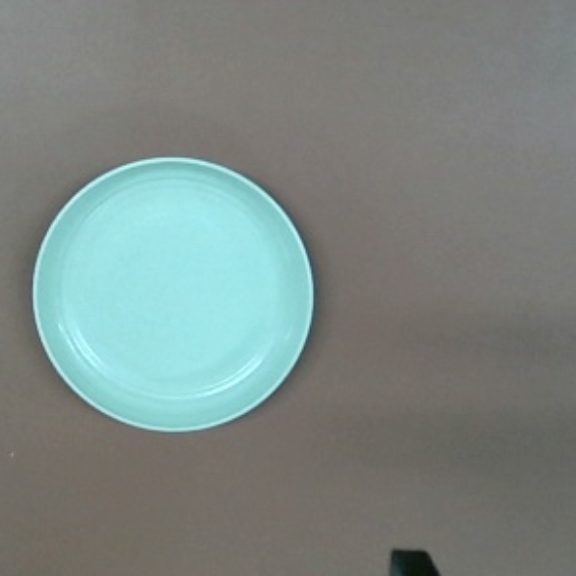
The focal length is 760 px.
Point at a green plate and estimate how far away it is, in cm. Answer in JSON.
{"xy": [174, 294], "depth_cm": 55.4}
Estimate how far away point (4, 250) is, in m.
0.56
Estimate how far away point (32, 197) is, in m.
0.55
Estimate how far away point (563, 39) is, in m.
0.52
